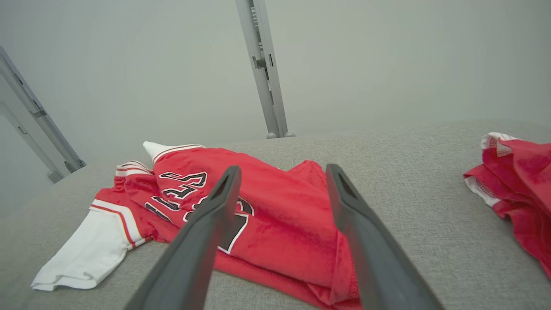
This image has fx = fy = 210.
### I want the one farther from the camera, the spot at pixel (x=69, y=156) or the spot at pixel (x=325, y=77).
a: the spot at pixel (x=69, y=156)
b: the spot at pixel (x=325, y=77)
a

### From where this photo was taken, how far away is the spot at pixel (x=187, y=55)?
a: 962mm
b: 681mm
b

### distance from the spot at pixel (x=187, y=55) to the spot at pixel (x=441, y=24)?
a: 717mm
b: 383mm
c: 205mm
a

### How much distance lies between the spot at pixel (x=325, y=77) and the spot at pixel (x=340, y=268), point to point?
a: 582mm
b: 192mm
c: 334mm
a

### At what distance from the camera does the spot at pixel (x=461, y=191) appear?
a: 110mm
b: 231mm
b

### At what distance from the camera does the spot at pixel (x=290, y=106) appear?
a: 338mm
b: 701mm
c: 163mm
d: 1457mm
b

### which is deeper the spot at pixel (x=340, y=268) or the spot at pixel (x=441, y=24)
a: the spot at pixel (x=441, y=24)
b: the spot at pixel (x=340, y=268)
a

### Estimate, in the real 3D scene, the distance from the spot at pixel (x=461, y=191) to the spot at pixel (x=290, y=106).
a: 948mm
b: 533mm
b

